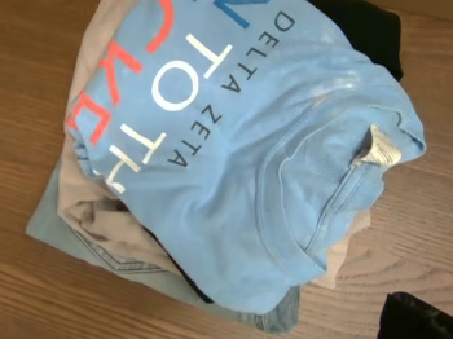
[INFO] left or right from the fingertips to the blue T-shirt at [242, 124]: right
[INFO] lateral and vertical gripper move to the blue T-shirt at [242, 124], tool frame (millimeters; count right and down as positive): (45, 44)
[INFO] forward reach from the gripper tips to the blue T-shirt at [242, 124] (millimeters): 225
